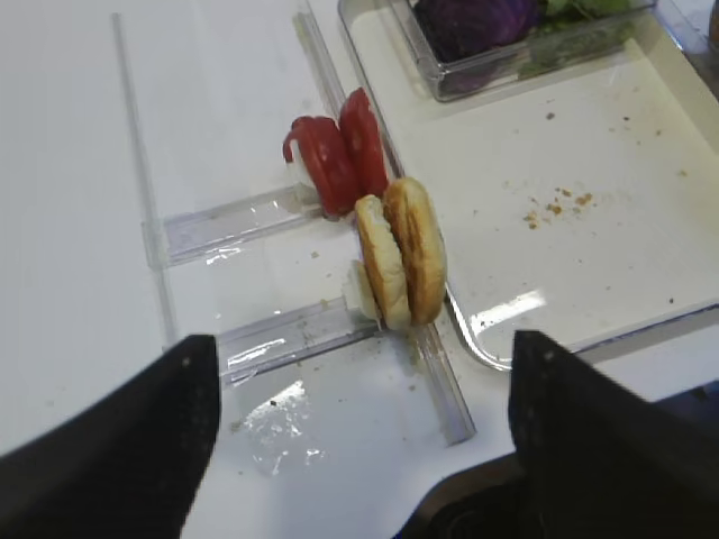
1. How much left-right adjustment before the fingers are lined up with the tray at (585, 327)? [inches]
Right by 6 in
2. How much left-right adjustment before the fingers are lined up with the bun halves at (400, 265)? [inches]
Right by 1 in
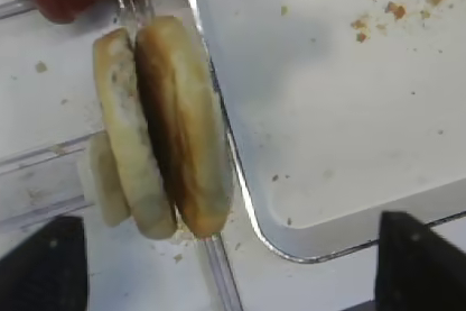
3. How much left-right adjustment before the fingers are lined up with the bun halves at (167, 140)? [inches]
Left by 1 in
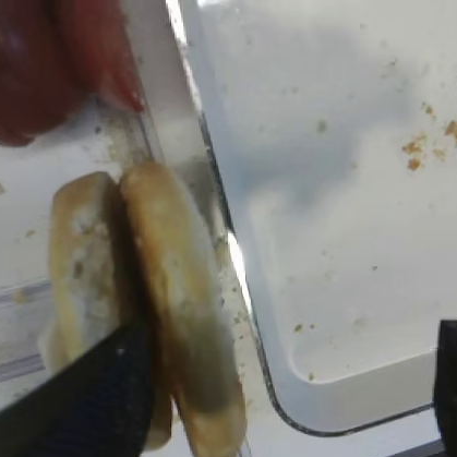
4. How much left-right adjustment before the fingers are lined up with the upright bun halves at (176, 307)? [inches]
Left by 1 in
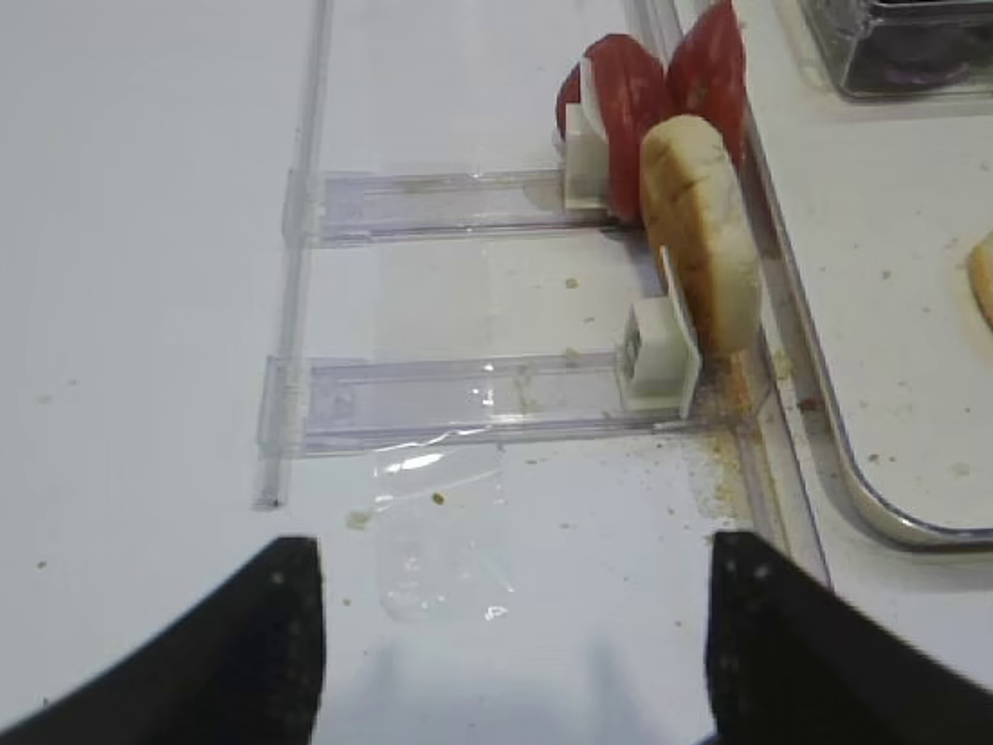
5. How much left-right adjustment before the fingers are lined up with the tray at (869, 507)? [inches]
Right by 5 in
